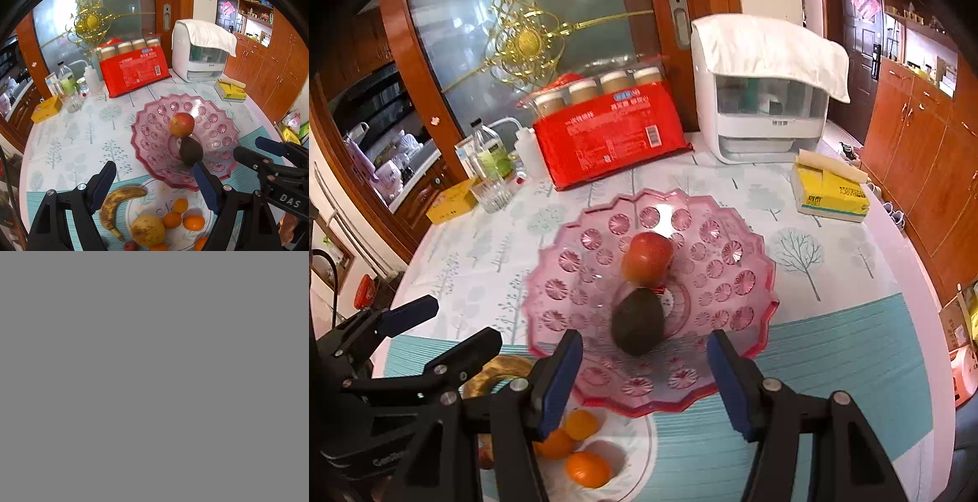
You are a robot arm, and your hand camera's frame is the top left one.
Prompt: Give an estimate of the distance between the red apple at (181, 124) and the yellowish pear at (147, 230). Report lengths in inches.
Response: 9.9 inches

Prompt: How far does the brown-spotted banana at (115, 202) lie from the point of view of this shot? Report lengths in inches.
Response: 8.1 inches

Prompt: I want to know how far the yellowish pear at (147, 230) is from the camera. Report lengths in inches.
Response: 5.8 inches

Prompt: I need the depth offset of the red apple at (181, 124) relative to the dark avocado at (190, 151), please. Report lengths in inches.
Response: 1.8 inches

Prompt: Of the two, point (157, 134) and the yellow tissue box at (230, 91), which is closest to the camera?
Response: point (157, 134)

